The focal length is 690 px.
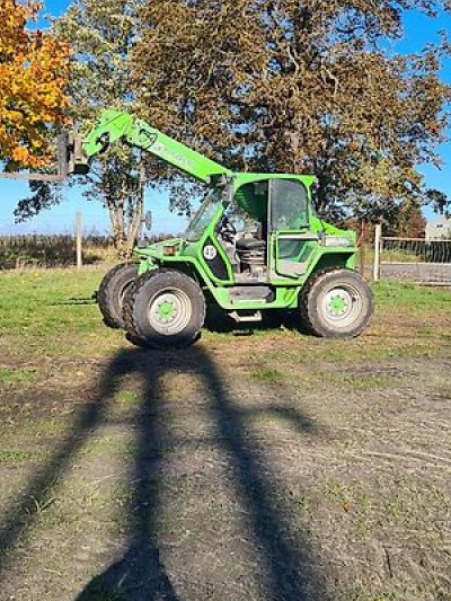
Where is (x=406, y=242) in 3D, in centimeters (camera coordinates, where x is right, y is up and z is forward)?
(537, 170, 2024)

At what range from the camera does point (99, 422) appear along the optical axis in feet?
17.2

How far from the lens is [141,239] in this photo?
416 inches

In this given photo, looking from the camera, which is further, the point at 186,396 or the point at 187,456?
the point at 186,396

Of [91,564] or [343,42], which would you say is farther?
[343,42]

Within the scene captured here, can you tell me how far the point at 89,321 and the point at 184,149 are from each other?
116 inches

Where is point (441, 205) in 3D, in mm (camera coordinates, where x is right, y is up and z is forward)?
(9910, 4345, 31275)

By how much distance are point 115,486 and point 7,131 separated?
1839cm

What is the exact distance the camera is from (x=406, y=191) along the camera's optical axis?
2427cm

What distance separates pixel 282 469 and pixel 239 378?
2.67m

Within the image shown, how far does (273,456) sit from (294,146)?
16715 millimetres

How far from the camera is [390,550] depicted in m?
3.15

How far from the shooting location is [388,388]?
253 inches

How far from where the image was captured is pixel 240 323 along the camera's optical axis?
10193 mm

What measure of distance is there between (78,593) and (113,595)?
0.47ft

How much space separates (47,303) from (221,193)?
4907 millimetres

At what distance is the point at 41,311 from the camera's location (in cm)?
1156

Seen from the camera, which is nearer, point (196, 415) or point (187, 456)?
point (187, 456)

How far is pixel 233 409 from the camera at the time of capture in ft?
18.6

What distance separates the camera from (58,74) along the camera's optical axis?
22.2 m

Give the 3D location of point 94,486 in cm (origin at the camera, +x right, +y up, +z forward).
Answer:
(-73, -104, 389)

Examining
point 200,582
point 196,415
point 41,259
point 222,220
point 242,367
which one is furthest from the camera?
point 41,259

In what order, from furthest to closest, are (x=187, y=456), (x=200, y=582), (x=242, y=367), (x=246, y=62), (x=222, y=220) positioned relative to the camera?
1. (x=246, y=62)
2. (x=222, y=220)
3. (x=242, y=367)
4. (x=187, y=456)
5. (x=200, y=582)
